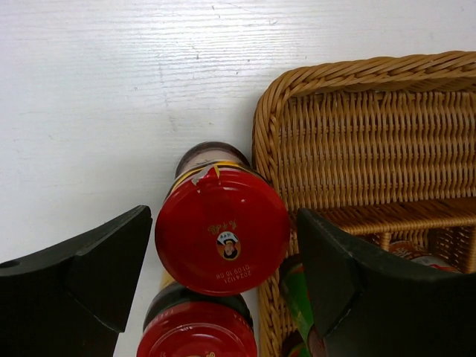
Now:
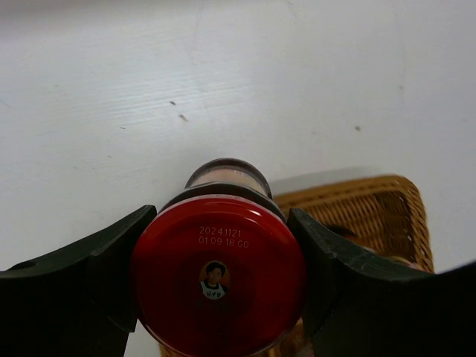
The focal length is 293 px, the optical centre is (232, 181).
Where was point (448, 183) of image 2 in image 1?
out of view
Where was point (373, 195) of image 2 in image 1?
out of view
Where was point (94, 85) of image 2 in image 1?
out of view
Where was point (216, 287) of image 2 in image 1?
moved
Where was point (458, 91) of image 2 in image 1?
out of view
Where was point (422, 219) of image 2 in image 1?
out of view
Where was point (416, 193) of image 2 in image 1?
out of view
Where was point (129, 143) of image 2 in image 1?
out of view
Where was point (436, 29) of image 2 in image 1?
out of view
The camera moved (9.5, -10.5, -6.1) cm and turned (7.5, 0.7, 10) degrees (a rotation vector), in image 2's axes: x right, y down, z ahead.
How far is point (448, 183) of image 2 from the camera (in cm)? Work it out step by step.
Match in image 1: out of view, so can't triangulate
Depth ≈ 37.0 cm
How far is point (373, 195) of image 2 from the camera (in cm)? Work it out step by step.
Match in image 1: out of view, so can't triangulate
Depth ≈ 34.4 cm
